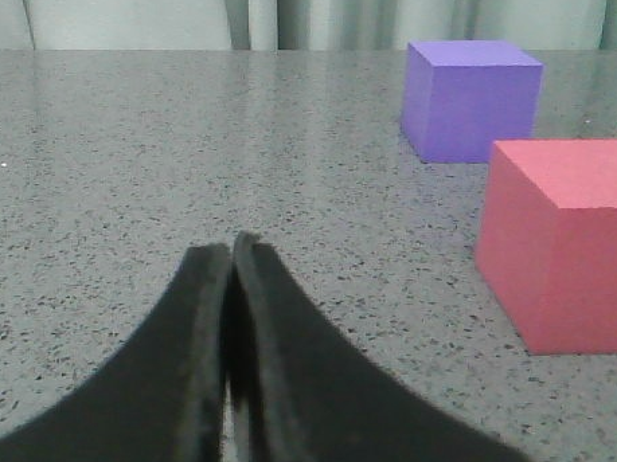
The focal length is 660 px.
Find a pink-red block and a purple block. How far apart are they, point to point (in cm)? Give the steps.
Pink-red block: at (566, 251), depth ~ 22.4 cm
Purple block: at (471, 90), depth ~ 37.5 cm
Gap across the image ~ 6.9 cm
Depth gap = 37.5 - 22.4 = 15.1 cm
Straight-line distance = sqrt(gap across the image**2 + depth gap**2) = sqrt(6.9**2 + 15.1**2) = 16.6 cm
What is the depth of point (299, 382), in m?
0.070
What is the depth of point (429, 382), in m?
0.226
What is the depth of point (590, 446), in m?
0.200
